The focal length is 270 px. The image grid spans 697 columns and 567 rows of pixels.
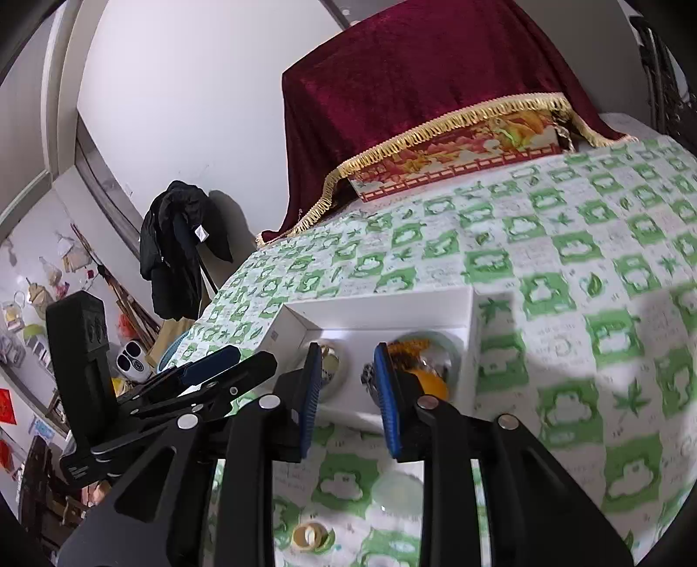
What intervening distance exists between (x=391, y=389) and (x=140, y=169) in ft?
5.280

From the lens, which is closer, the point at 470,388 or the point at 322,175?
the point at 470,388

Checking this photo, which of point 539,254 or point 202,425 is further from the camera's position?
point 539,254

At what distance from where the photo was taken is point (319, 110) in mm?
402

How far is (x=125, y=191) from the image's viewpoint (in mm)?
1219

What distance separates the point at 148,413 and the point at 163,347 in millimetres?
1370

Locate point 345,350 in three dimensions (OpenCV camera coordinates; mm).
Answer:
(0, 59, 242)

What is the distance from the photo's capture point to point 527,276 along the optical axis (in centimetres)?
18.7

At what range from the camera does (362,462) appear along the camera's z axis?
0.504 feet

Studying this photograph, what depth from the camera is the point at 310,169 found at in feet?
1.624

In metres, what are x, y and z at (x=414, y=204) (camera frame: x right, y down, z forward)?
(0.101, -0.120, 0.374)

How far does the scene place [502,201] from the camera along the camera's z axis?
275 millimetres

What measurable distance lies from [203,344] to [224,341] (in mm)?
70

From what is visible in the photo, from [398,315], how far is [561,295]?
0.447 ft

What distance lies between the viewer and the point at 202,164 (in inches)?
35.10

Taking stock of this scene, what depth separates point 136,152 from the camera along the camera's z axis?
0.953m

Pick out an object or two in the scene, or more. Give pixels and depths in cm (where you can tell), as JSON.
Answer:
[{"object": "translucent pale-green disc", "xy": [399, 489], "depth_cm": 12.8}, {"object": "small gold ring", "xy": [309, 534]}]

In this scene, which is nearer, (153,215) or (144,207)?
(153,215)
